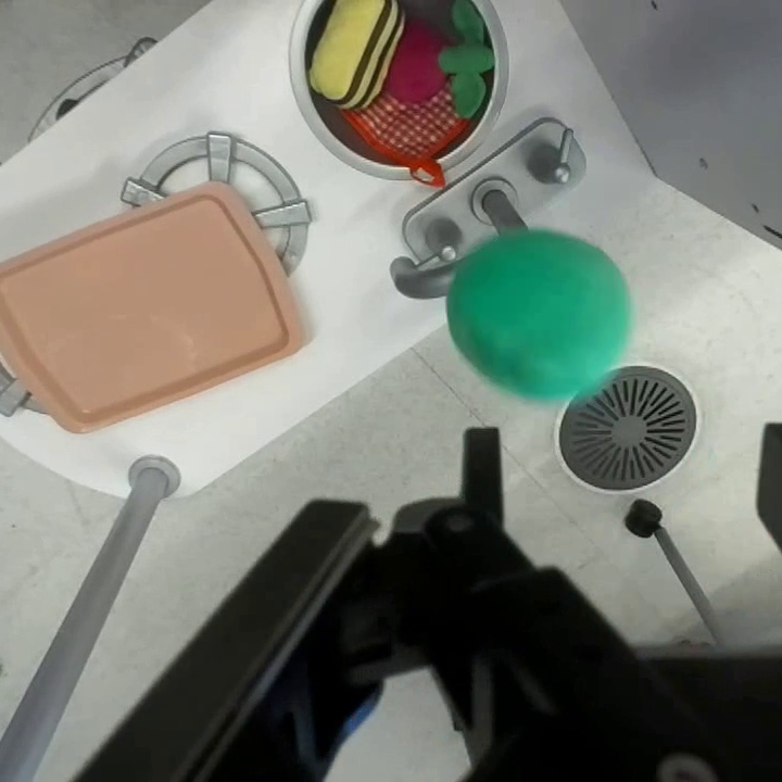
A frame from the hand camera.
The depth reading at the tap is 23.8 inches.
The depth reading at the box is 15.4 inches.
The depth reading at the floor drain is 48.7 inches.
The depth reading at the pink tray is 24.6 inches.
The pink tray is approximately 5.9 inches in width.
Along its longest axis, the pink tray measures 9.0 inches.
